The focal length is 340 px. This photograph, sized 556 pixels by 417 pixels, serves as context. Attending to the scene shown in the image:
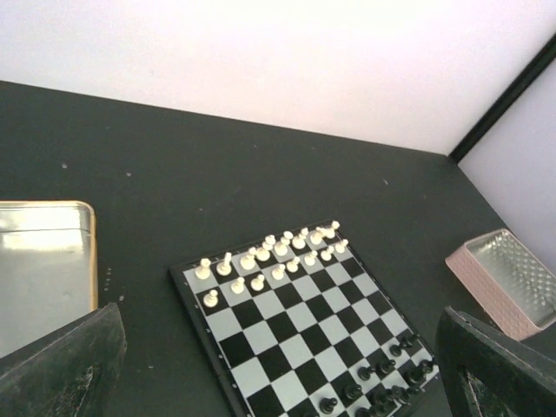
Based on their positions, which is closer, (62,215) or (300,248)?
(62,215)

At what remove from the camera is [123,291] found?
39.3 cm

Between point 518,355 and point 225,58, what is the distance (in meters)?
0.671

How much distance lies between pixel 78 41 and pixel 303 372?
2.030 ft

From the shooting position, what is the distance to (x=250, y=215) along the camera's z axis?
1.776ft

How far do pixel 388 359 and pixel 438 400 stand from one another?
0.084 m

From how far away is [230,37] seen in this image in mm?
612

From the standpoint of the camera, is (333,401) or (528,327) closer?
(333,401)

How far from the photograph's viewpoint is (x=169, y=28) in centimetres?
57.8

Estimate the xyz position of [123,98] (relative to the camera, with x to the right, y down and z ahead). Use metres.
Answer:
(-0.302, -0.218, 0.656)

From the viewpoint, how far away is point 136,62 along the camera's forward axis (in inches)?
23.97

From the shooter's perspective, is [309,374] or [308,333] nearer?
[309,374]

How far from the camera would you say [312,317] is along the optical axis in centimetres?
43.4

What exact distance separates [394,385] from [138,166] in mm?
474

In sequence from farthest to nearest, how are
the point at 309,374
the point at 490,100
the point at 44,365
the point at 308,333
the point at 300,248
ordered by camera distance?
the point at 490,100
the point at 300,248
the point at 308,333
the point at 309,374
the point at 44,365

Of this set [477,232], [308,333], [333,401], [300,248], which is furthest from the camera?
[477,232]

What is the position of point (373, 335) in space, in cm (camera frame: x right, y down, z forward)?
(12.5, 16.5, 44.7)

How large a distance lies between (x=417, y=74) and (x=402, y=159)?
0.199 m

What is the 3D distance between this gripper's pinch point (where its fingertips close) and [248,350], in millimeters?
311

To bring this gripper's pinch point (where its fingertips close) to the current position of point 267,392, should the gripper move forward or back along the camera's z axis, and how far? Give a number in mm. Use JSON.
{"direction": "forward", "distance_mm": 260}

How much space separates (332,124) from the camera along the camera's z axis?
0.818m

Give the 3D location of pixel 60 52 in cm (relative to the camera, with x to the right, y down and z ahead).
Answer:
(-37.1, -26.8, 57.1)

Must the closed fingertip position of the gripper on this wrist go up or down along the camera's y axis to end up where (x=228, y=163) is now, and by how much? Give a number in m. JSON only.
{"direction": "up", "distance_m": 0.117}

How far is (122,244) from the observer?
43.3 centimetres

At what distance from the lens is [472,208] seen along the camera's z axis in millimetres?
800

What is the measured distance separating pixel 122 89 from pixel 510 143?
3.004 ft

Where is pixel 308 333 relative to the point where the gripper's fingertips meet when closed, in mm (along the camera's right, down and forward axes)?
(36, 118, 322)
